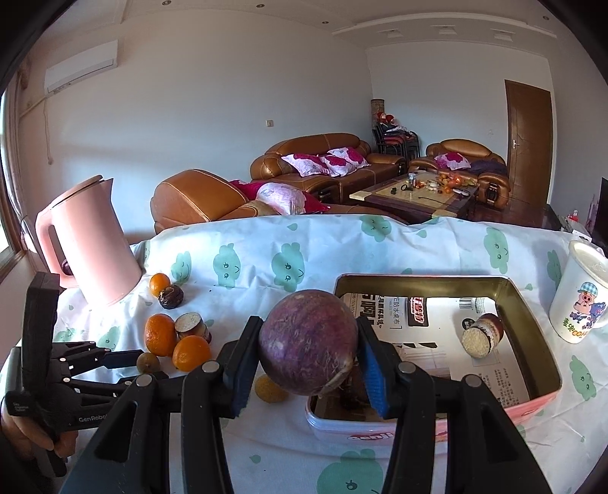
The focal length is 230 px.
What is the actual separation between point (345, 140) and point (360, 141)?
42.6cm

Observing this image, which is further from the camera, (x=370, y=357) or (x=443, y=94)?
(x=443, y=94)

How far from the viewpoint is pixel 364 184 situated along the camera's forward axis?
2.48 metres

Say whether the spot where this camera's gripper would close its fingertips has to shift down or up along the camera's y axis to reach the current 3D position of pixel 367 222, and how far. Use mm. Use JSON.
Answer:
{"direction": "up", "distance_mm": 87}

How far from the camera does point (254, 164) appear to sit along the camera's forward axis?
8.109ft

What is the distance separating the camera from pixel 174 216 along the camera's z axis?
130.7 cm

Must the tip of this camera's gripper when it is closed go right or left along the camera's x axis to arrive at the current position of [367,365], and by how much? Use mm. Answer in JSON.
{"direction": "right", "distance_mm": 24}

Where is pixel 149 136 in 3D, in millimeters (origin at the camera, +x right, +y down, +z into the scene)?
(-1486, -1183, 1593)

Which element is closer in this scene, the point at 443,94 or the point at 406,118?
the point at 443,94

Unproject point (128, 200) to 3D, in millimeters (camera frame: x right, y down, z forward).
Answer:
(-1677, -575, 1674)

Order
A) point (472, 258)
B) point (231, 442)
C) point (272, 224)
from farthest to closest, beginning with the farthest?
point (272, 224) > point (472, 258) > point (231, 442)

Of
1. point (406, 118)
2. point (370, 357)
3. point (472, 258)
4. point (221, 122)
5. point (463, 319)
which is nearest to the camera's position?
point (370, 357)

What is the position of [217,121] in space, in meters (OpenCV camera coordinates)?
(-0.951, -1.490, 2.028)

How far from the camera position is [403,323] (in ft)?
0.72

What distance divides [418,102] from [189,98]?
3658mm

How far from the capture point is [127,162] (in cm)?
153.4

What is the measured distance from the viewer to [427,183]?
5.667 ft

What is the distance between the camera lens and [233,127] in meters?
2.18

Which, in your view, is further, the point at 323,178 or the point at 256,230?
the point at 323,178

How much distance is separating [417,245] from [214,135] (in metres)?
2.50

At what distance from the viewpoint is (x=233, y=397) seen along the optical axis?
0.07m

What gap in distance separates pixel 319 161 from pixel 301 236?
2.34 meters

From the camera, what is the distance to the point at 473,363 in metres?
0.16

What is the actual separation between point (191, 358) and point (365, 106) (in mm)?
4603

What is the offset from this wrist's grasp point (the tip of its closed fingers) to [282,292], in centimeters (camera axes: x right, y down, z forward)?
(-3.1, 0.1, 15.7)

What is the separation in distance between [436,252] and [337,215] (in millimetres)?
142

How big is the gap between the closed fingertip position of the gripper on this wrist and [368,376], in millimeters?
51
